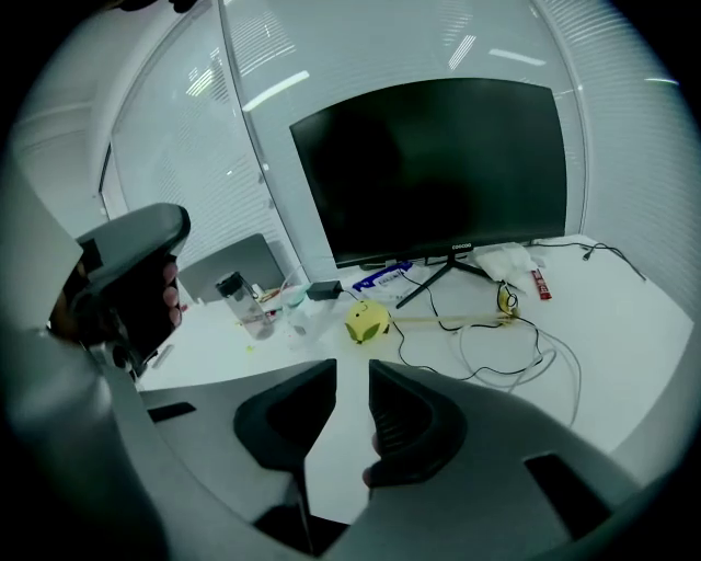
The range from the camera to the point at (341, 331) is 0.38 metres.
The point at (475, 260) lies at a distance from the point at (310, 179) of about 0.46 metres.
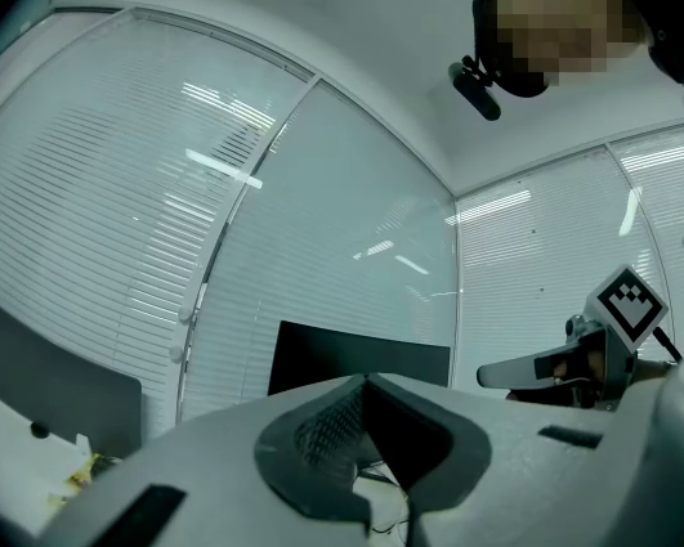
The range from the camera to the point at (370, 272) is 0.76 metres.
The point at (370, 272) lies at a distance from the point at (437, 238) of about 0.60 metres.
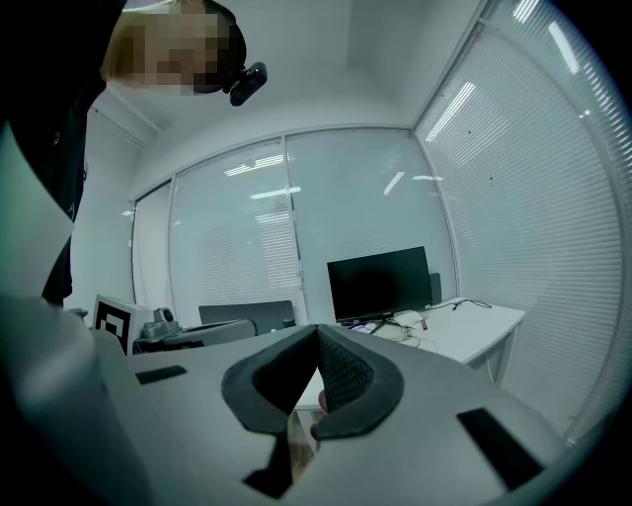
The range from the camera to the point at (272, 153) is 1.14 metres.
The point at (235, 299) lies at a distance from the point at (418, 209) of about 1.60 metres.
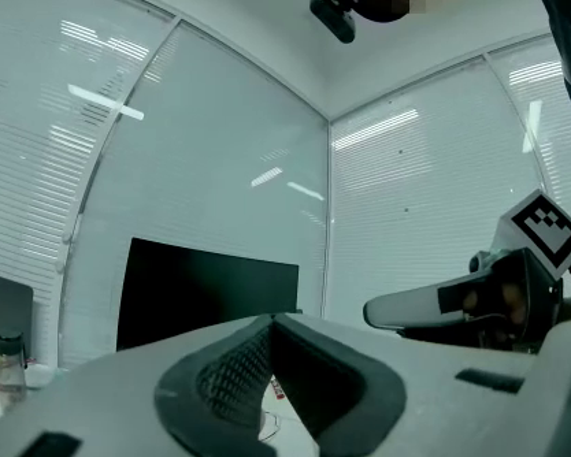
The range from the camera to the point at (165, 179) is 0.70 metres.
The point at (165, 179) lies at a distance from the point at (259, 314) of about 0.62 metres.
